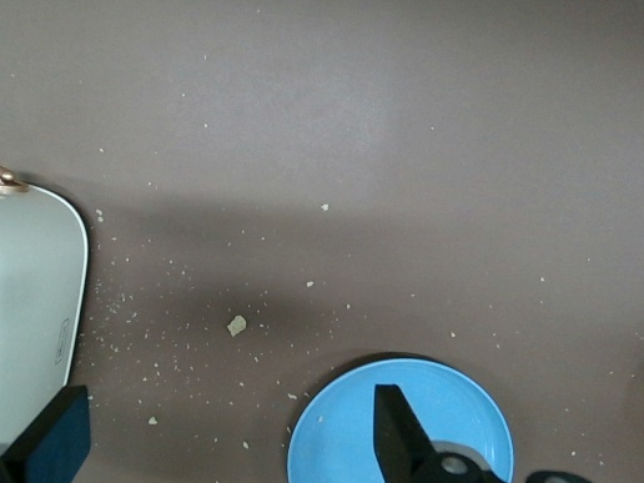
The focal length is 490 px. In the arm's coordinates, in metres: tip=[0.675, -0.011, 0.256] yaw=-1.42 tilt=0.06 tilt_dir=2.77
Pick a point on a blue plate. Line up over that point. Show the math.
Blue plate: pixel (335, 458)
Going straight down, the gripper lands at: (261, 241)
Error right in the image: about 0.063 m
Error up in the image: about -0.203 m
Image right, in the arm's axes = (cos(yaw), sin(yaw)) = (cos(-1.42), sin(-1.42)) = (0.150, -0.989)
Image up, in the arm's axes = (-sin(yaw), cos(yaw)) = (0.989, 0.150)
Move = error right * image right + error up * image up = 0.063 * (0.150, -0.989) + (-0.203) * (0.989, 0.150) = (-0.191, -0.093) m
Goal = tip + move = (0.675, -0.011) + (-0.191, -0.093) = (0.484, -0.104) m
Length of the move = sqrt((-0.191)^2 + (-0.093)^2) = 0.212 m
Already lined up (within 0.02 m)? 0.212 >= 0.02, so no
